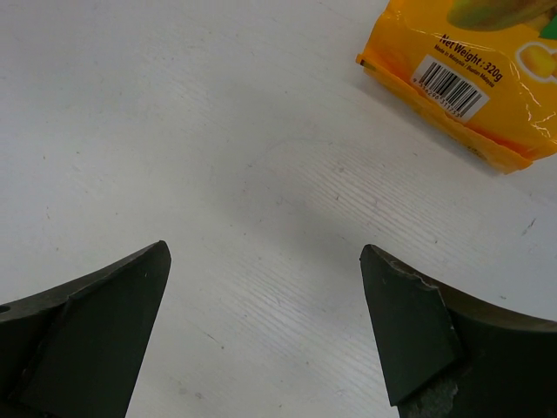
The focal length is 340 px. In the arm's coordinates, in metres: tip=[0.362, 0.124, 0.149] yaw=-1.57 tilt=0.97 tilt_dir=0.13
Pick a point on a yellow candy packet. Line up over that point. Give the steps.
Yellow candy packet: pixel (471, 63)
Where the gripper would land: (300, 245)
Error right in the image ≈ 0.108 m
Error up in the image ≈ 0.109 m
Image right, in the arm's axes = (cos(yaw), sin(yaw)) = (cos(-1.57), sin(-1.57)) = (0.001, -1.000)
Image up, in the arm's axes = (-sin(yaw), cos(yaw)) = (1.000, 0.001)
Move = error right × image right + error up × image up = 0.108 × (0.001, -1.000) + 0.109 × (1.000, 0.001) = (0.109, -0.108) m
Target = tip + move = (0.362, 0.124) + (0.109, -0.108) = (0.471, 0.016) m
Distance to move = √(0.109² + (-0.108)²) = 0.153 m
Lined up to begin with (within 0.02 m)? 0.153 ≥ 0.02, so no
